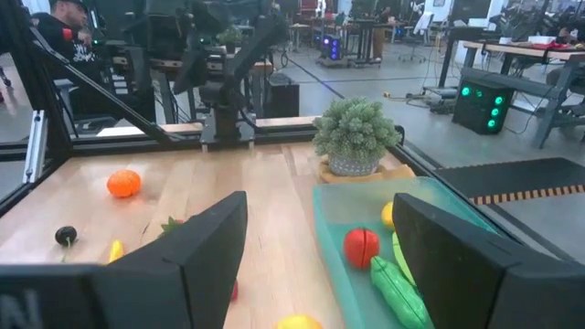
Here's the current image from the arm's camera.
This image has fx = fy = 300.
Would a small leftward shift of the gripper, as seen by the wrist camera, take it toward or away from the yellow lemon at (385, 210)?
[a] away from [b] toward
[a]
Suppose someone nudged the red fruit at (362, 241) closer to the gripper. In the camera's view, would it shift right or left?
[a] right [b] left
[b]
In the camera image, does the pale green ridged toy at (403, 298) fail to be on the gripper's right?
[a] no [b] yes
[a]
